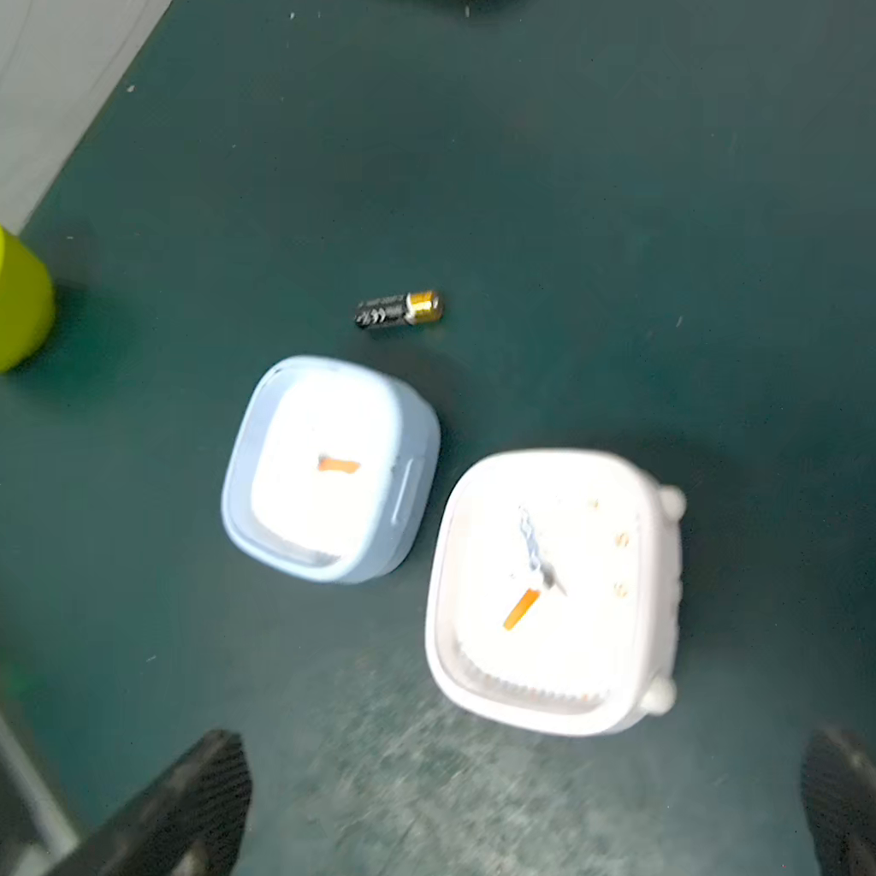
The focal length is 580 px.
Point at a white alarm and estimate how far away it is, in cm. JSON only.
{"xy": [553, 606], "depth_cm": 21.1}
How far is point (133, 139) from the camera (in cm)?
47.3
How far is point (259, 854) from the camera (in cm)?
25.7
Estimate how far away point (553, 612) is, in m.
0.21
